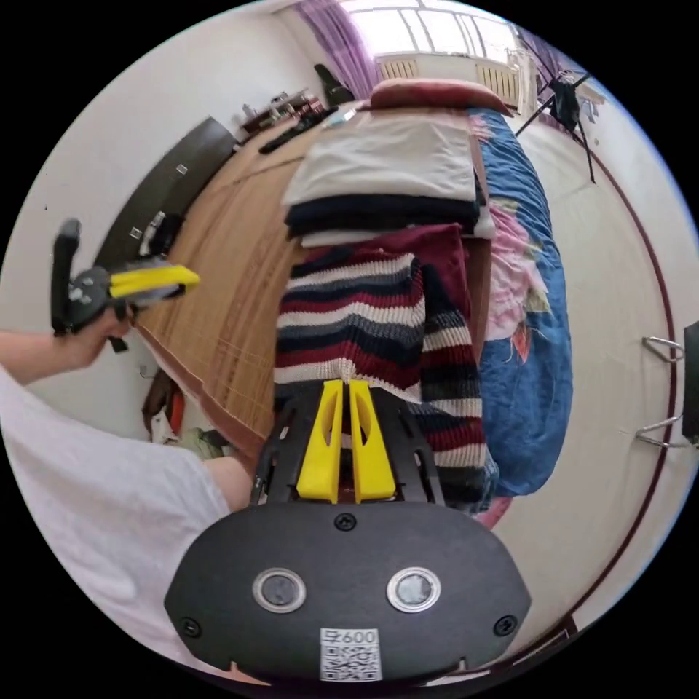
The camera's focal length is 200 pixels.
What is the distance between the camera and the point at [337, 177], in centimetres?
approx. 32.1 centimetres

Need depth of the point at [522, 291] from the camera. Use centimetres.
approx. 27.4 centimetres

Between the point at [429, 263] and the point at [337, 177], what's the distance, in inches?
approx. 10.9 inches

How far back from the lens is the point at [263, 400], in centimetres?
approx. 41.1 centimetres

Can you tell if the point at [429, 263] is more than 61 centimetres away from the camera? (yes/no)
no

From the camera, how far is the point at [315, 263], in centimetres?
approx. 34.4 centimetres

